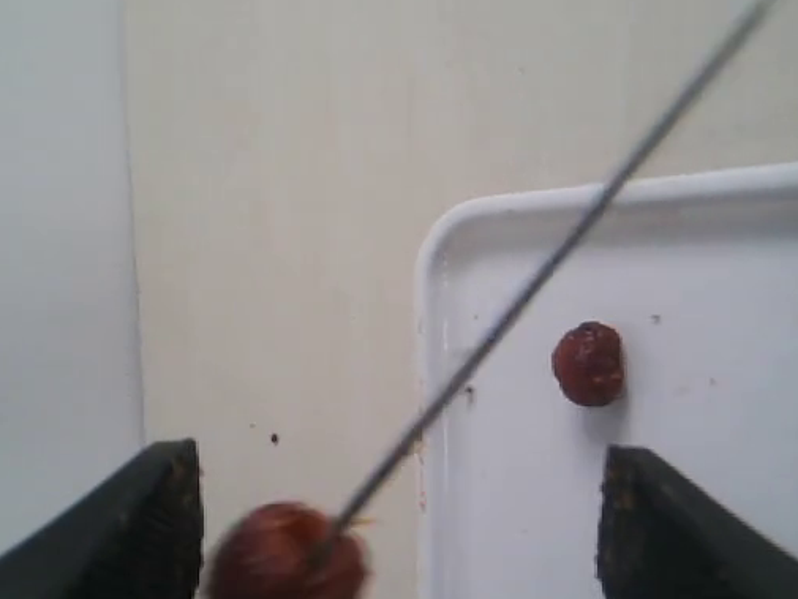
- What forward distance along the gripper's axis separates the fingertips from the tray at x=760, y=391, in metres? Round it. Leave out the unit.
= 0.09
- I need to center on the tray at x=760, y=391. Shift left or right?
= right
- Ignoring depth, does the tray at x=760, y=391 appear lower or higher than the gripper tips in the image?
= higher
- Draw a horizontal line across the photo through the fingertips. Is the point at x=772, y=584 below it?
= yes
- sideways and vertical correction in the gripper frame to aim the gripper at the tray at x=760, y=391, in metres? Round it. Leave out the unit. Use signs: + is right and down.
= 0.10, 0.03
